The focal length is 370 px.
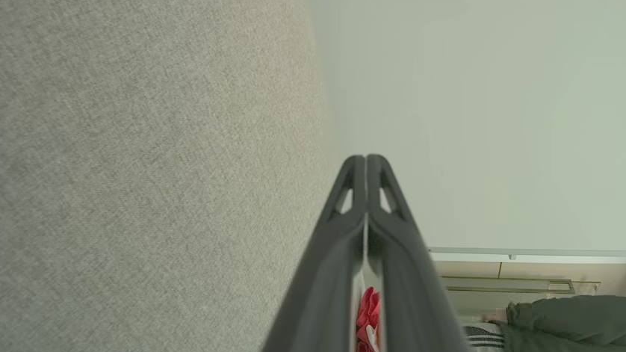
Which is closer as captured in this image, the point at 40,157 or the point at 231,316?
the point at 40,157

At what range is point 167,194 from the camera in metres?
0.18

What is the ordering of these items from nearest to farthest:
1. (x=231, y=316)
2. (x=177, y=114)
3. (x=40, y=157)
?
(x=40, y=157) → (x=177, y=114) → (x=231, y=316)

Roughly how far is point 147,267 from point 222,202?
54 millimetres

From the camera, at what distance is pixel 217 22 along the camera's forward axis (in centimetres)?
20.3

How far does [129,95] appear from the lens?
0.15 m

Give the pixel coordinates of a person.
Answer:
(577, 344)

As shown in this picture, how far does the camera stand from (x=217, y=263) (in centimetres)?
21.3

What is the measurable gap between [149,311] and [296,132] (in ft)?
0.62

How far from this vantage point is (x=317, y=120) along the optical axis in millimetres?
387

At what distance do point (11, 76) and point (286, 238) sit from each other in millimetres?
215

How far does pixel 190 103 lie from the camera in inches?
7.32

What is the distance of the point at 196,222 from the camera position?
19.5 cm

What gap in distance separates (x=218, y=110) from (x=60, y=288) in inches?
4.29

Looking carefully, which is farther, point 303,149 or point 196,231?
point 303,149

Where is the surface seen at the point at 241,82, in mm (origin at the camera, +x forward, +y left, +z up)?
(233, 45, 59)

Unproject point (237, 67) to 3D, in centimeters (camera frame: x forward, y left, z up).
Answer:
(22.6, 4.6, 6.7)

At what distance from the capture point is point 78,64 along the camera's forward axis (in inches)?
5.28
